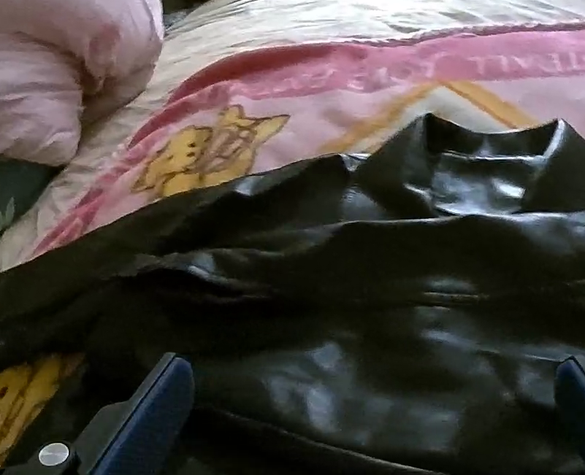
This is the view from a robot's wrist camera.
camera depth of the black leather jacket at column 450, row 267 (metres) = 0.234
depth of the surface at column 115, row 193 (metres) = 0.537
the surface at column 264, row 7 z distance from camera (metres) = 1.251
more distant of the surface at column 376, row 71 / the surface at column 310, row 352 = surface at column 376, row 71
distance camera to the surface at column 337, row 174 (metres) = 0.359
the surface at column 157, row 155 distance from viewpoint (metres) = 0.582
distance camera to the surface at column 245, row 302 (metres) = 0.268
